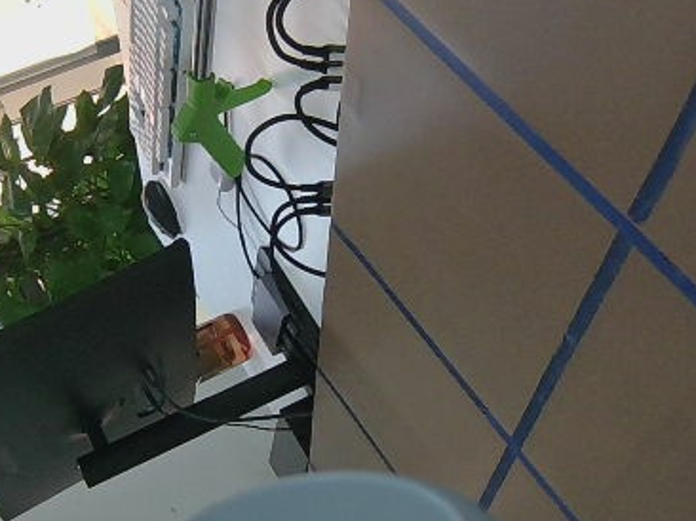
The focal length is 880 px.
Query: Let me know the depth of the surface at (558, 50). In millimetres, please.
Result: Around 430 millimetres.
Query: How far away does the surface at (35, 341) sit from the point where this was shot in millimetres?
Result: Around 877 millimetres.
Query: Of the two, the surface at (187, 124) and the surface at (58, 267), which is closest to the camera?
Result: The surface at (187, 124).
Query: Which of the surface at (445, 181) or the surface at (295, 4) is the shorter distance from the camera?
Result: The surface at (445, 181).
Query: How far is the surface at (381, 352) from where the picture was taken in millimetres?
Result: Around 764 millimetres.
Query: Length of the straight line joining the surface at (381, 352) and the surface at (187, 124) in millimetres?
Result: Around 301 millimetres.
